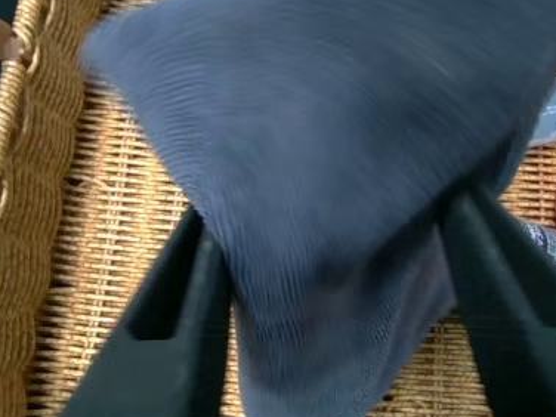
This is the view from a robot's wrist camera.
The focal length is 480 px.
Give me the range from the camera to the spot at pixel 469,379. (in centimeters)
Approx. 23.9 cm

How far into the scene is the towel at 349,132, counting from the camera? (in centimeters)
Approx. 9.2 cm

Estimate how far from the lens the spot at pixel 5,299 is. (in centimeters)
Approx. 21.0 cm

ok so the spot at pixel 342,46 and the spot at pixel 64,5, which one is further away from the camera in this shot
The spot at pixel 64,5

